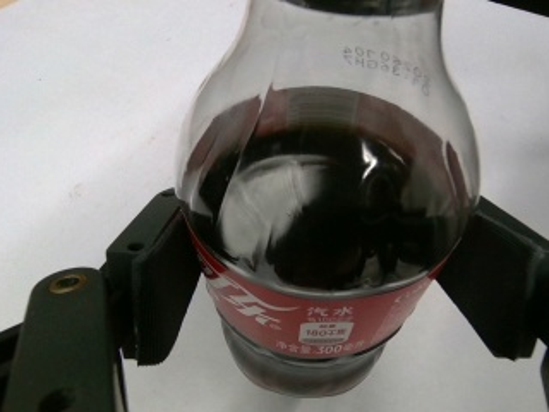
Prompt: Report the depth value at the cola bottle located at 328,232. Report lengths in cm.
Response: 6.5

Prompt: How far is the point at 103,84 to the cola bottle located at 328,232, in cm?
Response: 28.0

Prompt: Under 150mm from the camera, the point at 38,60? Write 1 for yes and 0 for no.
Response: 0

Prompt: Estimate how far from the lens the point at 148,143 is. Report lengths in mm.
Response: 255

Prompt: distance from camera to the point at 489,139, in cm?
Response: 25.7

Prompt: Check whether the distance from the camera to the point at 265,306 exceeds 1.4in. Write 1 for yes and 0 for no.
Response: 1

